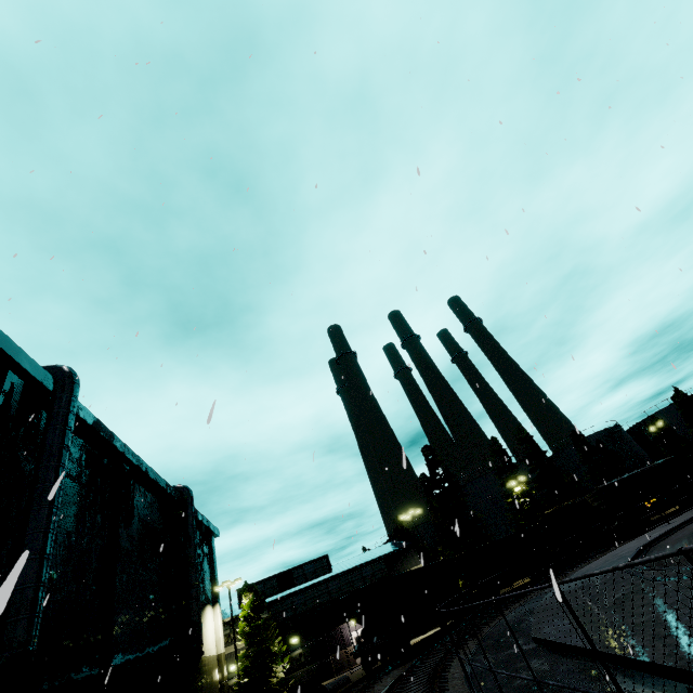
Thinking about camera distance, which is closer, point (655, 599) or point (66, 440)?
point (655, 599)

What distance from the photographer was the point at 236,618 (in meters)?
35.5

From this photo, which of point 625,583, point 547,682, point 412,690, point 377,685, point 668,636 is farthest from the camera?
point 377,685

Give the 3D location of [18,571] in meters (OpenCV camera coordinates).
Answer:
(-0.87, 0.60, 0.92)

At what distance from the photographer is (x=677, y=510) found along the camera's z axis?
132 ft

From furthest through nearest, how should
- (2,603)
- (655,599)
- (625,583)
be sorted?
(625,583) > (655,599) > (2,603)

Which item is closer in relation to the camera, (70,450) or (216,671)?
(70,450)

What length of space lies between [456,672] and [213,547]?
102 ft

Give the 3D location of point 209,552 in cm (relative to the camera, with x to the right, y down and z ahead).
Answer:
(-1429, 2152, 3616)

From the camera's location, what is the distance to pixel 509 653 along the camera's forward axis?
13156mm

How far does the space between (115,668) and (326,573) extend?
28421 millimetres

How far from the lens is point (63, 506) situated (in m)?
16.4

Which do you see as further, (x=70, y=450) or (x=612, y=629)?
(x=70, y=450)

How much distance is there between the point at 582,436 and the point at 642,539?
95.9 ft

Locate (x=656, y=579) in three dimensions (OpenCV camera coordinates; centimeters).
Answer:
(1157, 870, 1292)

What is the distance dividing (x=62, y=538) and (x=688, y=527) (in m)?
40.5

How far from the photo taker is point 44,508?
12.5 m

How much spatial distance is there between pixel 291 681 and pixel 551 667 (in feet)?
100

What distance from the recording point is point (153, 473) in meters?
24.8

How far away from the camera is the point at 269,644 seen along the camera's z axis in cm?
3097

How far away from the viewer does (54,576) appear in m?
14.4

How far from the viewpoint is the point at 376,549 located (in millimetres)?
48031

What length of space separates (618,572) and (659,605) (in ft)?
36.8
